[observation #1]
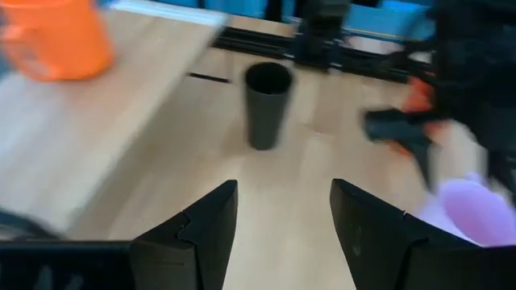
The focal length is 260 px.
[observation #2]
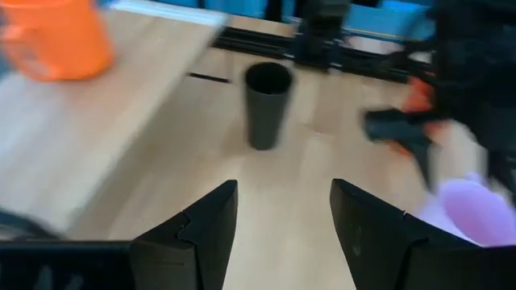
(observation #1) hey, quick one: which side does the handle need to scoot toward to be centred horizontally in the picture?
Right

